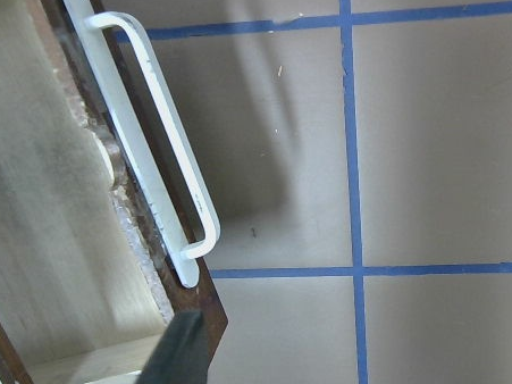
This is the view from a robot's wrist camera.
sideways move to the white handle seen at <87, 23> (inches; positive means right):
-6
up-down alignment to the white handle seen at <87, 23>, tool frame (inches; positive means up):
4
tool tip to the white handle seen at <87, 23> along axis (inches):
7
